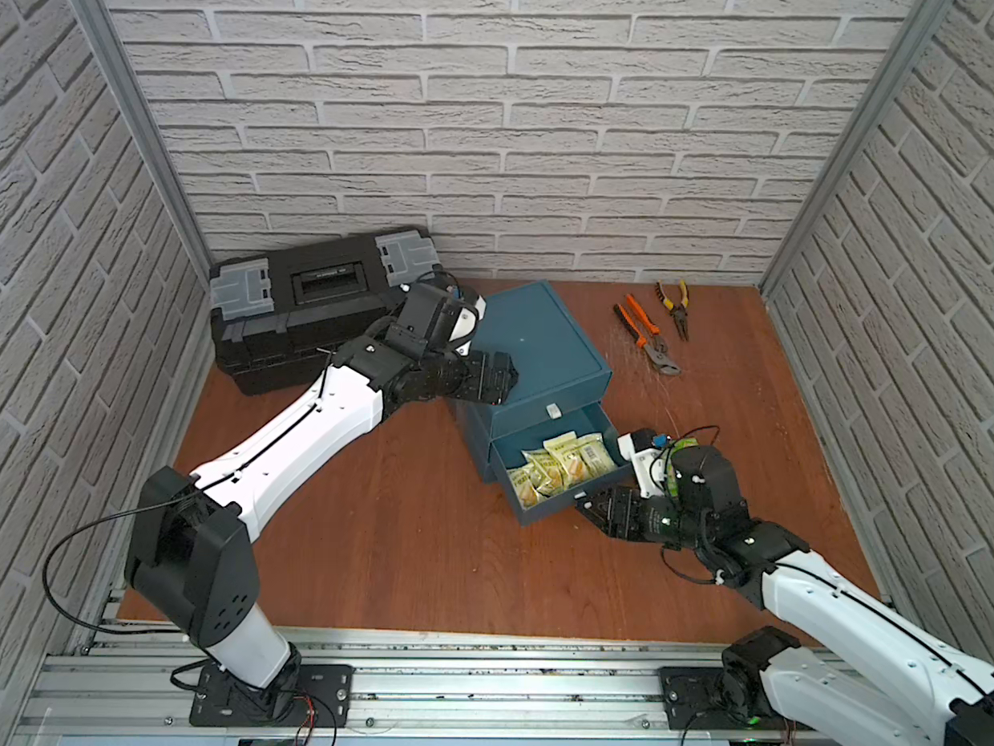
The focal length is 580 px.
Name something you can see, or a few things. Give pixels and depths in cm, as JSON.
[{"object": "yellow handled pliers", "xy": [680, 311], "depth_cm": 118.5}, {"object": "orange handled pliers", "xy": [648, 335], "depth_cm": 114.5}, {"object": "black plastic toolbox", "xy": [276, 319], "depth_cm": 93.8}]
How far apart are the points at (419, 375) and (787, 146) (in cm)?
83.3
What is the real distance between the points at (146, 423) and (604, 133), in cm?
95.2
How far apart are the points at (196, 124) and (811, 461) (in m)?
1.191
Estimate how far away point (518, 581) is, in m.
0.854
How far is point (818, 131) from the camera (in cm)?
99.9
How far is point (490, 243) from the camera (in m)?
1.191
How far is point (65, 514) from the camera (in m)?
0.813
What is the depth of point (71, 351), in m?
0.816
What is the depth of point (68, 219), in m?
0.807
